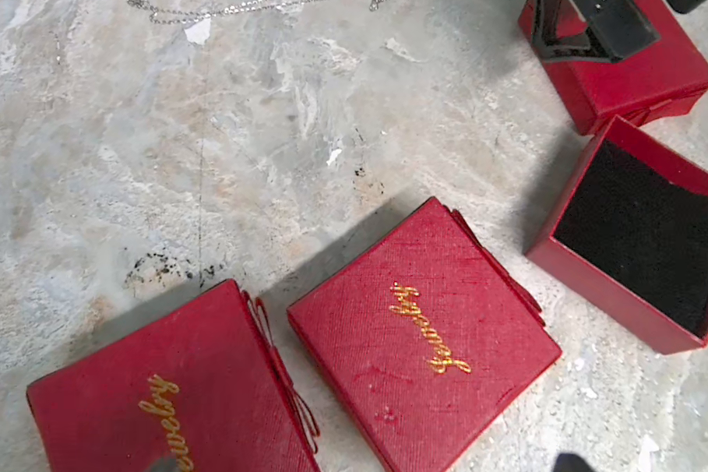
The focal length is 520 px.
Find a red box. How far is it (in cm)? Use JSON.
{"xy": [424, 336], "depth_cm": 22.0}
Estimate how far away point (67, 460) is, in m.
0.190
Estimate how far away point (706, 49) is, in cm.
34.5
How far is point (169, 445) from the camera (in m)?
0.195
